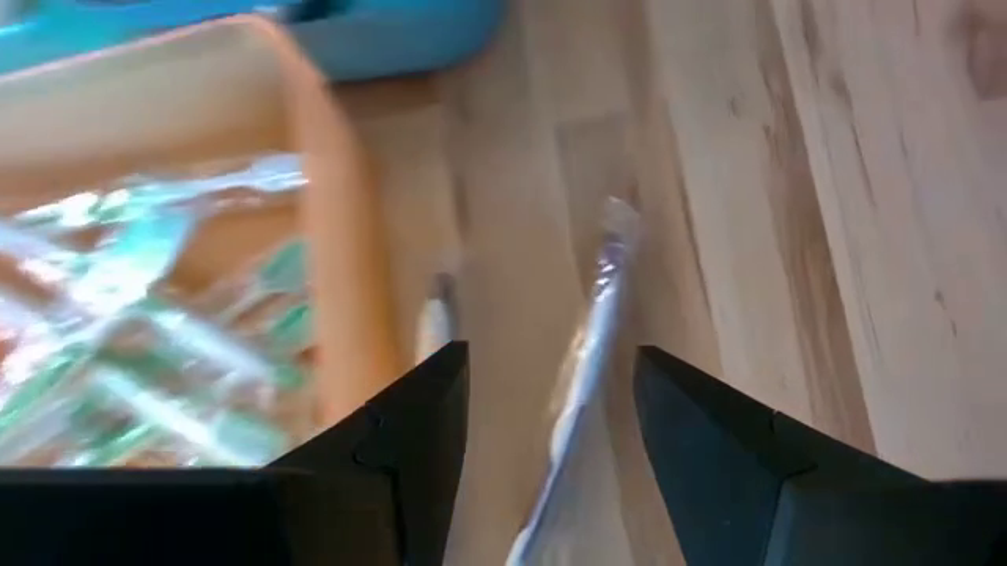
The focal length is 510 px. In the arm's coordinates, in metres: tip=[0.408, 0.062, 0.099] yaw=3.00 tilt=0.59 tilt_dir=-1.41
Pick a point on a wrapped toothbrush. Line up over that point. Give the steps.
Wrapped toothbrush: pixel (590, 340)
Spot straight below the gripper: (578, 384)
Error right in the image ≈ 0.005 m
Error up in the image ≈ 0.016 m
Image right, in the arm's axes = (cos(yaw), sin(yaw)) = (cos(3.00), sin(3.00)) = (-0.990, 0.141)
Image up, in the arm's axes = (-sin(yaw), cos(yaw)) = (-0.141, -0.990)
Move = error right · image right + error up · image up = 0.005 · (-0.990, 0.141) + 0.016 · (-0.141, -0.990) = (-0.007, -0.015) m
New position = tip + move = (0.408, 0.062) + (-0.007, -0.015) = (0.401, 0.047) m
Distance to move = √((-0.007)² + (-0.015)²) = 0.017 m
Already lined up (within 0.02 m)? 0.017 < 0.02, so yes
